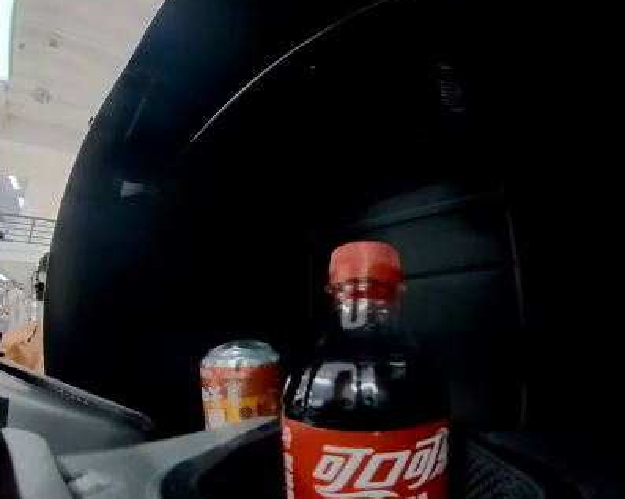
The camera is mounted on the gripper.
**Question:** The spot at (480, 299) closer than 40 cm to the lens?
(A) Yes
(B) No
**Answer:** (A) Yes

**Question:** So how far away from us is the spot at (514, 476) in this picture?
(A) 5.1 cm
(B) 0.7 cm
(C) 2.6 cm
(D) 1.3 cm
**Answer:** (C) 2.6 cm

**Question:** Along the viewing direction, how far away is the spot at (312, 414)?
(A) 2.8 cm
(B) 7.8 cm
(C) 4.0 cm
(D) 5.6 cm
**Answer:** (D) 5.6 cm

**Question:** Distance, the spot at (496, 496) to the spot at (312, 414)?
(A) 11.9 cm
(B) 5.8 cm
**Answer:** (B) 5.8 cm

